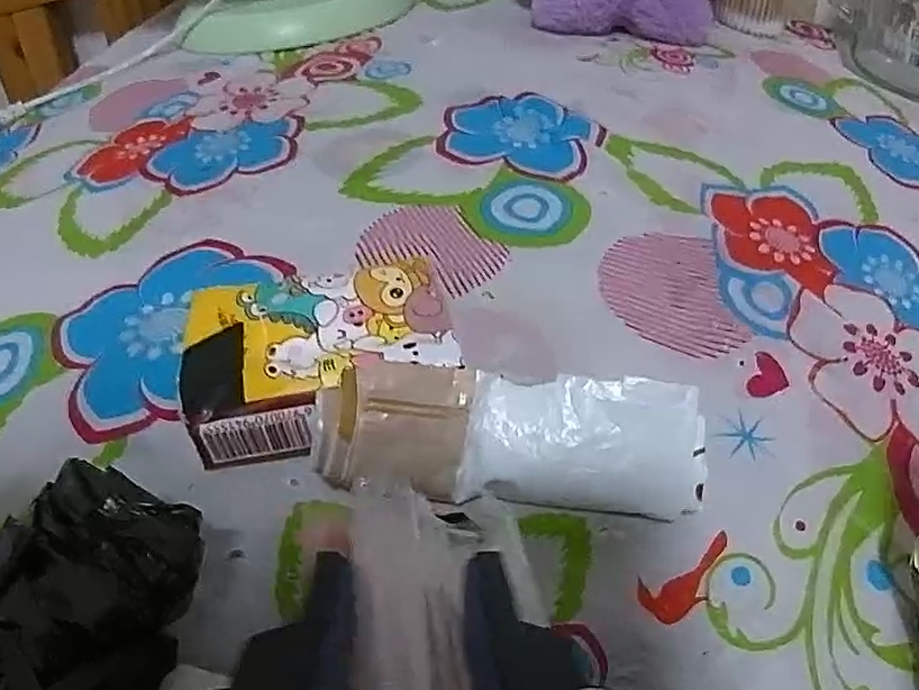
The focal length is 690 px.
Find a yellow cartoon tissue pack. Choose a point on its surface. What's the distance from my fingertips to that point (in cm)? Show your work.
Where the fingertips would meet: pixel (410, 591), depth: about 12.9 cm
Yellow cartoon tissue pack: pixel (263, 347), depth: about 18.1 cm
Forward = object depth - fingertip depth = 18.1 - 12.9 = 5.2 cm
Right of the fingertips: about -3.9 cm
Down from the fingertips: about -5.0 cm
Straight-line distance = sqrt(forward^2 + right^2 + down^2) = sqrt(5.2^2 + (-3.9)^2 + (-5.0)^2) = 8.2 cm
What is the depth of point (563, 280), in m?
0.23
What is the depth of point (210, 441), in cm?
17.3
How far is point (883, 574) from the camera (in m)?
0.15
